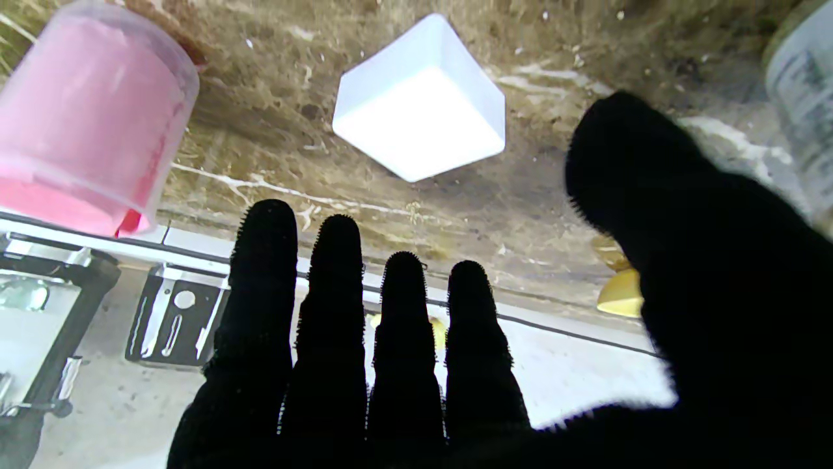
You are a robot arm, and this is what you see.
Can you tell whether the white cube at (419, 101) is broader than 5 centimetres? Yes or no?

yes

